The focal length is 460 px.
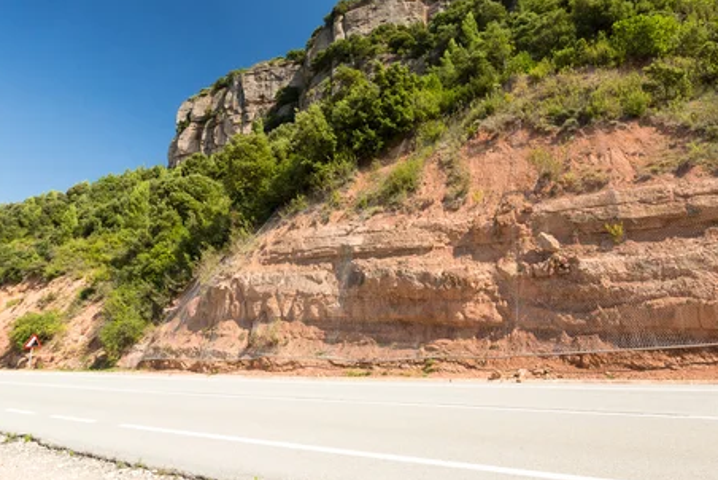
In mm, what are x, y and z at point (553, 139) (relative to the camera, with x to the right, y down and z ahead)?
(6300, -3287, 14951)

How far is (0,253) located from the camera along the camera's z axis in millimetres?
37645

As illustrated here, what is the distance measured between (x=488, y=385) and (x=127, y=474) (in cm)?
718

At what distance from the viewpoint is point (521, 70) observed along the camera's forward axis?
18.6 m

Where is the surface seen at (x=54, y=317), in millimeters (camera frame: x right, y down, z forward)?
(-16917, 4244, 25811)

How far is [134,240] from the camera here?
28119 mm

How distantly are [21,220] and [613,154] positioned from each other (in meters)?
53.0

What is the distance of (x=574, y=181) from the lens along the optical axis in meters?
13.0

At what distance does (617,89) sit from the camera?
14826 millimetres

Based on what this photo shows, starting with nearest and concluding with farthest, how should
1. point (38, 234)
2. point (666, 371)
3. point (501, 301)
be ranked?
point (666, 371)
point (501, 301)
point (38, 234)

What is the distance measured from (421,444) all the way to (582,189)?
10107 mm

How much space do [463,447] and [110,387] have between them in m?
11.4

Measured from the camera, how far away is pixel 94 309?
84.3 ft

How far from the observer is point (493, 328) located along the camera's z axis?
12.1m

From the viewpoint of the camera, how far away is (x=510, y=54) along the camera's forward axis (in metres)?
20.1

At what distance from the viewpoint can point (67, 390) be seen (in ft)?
41.6

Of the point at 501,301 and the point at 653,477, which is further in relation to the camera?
the point at 501,301

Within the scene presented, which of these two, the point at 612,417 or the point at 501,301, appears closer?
the point at 612,417

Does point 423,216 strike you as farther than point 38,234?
No

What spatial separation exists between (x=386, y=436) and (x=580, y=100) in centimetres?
1389

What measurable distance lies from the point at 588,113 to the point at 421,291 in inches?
313

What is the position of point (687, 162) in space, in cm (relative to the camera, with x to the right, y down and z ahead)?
(843, -200, 1194)

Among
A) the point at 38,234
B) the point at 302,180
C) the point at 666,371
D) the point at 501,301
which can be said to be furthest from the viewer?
the point at 38,234
